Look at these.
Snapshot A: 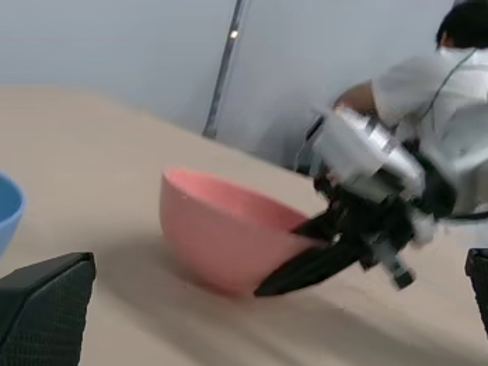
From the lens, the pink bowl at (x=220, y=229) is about 35.8cm away.
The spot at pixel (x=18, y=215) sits 31.3cm from the camera.
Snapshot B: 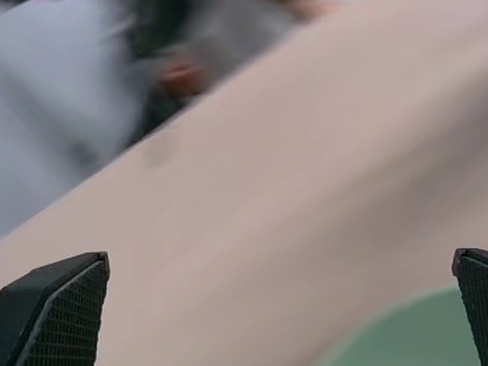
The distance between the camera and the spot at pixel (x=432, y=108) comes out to 41.9cm.
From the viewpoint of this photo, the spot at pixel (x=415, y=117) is 42.5cm away.
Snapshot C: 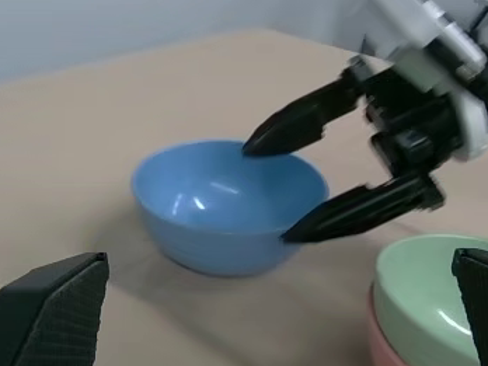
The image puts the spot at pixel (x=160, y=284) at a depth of 33.8cm.
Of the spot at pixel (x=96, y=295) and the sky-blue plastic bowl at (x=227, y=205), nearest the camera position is the spot at pixel (x=96, y=295).
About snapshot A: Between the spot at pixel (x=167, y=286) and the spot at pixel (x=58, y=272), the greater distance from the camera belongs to the spot at pixel (x=167, y=286).
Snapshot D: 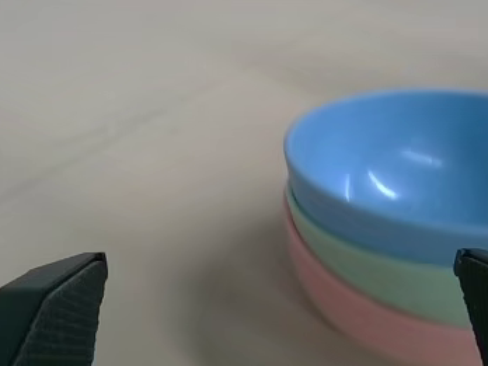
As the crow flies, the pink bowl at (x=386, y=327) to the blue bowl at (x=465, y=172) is 11.0cm.
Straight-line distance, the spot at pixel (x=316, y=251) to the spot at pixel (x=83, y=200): 15.4cm.
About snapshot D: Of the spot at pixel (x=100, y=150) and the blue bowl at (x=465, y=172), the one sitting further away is the spot at pixel (x=100, y=150).
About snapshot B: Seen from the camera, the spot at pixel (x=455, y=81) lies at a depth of 42.7cm.
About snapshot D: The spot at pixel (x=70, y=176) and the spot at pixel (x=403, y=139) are 19.2cm apart.
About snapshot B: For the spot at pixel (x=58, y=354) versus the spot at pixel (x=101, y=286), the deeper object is the spot at pixel (x=101, y=286).
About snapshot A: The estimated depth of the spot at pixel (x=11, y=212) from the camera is 34.4cm.
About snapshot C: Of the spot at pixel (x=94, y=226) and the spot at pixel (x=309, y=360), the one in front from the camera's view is the spot at pixel (x=309, y=360).
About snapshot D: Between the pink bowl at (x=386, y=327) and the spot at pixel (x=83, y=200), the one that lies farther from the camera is the spot at pixel (x=83, y=200).
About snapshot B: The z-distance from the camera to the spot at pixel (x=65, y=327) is 7.7cm.
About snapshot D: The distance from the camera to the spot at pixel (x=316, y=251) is 21.8cm.
